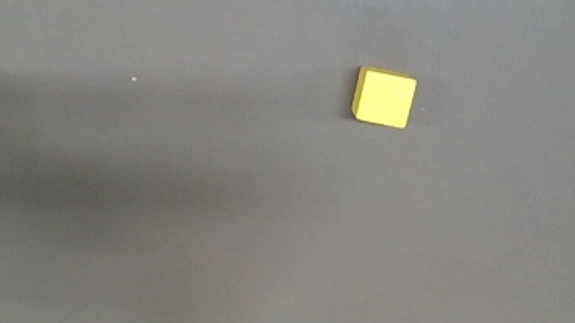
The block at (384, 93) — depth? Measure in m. Roughly 0.588 m.
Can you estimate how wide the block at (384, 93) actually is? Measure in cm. My estimate is 5.4 cm.
